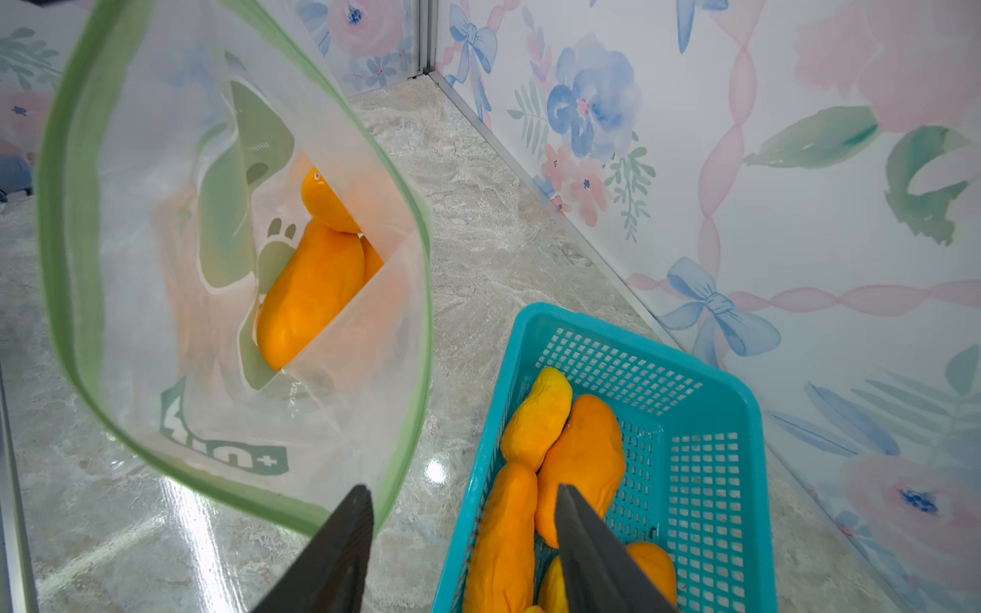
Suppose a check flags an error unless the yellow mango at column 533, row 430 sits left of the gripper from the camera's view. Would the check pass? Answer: no
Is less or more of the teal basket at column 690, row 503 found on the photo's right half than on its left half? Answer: more
